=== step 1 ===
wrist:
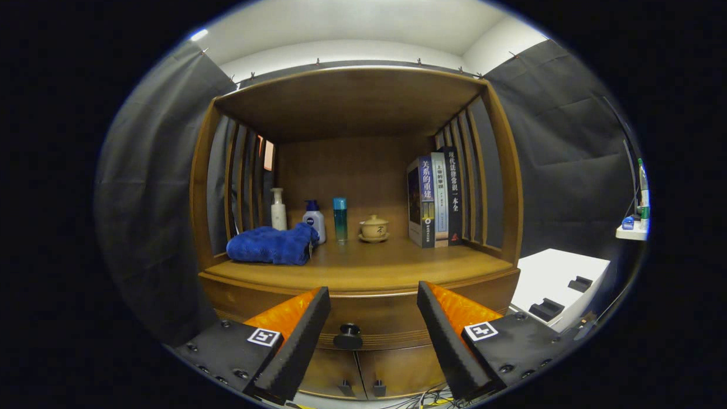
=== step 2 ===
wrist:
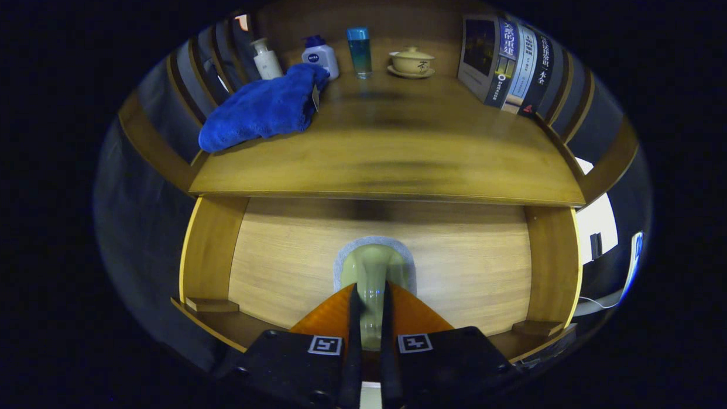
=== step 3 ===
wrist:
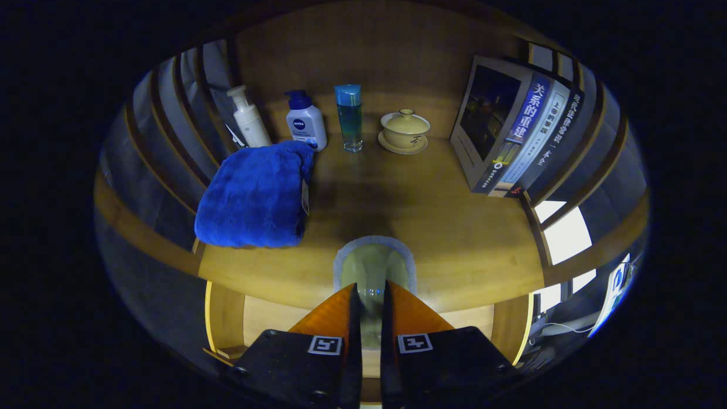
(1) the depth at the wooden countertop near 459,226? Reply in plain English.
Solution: Approximately 247 mm.
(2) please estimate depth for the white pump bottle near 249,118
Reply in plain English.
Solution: The depth is 263 mm.
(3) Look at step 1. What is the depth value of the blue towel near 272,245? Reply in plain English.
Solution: The camera is 322 mm from the blue towel near 272,245.
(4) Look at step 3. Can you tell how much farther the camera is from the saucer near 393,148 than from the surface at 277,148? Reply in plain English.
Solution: It's 80 mm deeper.
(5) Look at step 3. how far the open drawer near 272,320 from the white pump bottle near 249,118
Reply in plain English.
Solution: approx 432 mm
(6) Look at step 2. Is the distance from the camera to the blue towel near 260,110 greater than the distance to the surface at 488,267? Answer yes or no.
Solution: no
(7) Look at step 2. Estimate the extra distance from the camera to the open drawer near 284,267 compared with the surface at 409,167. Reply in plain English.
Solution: Looks like 91 mm.
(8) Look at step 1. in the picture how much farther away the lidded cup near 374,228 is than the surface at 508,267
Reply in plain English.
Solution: Estimated 293 mm.
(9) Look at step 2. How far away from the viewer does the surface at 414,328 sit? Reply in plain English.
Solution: 72 mm.
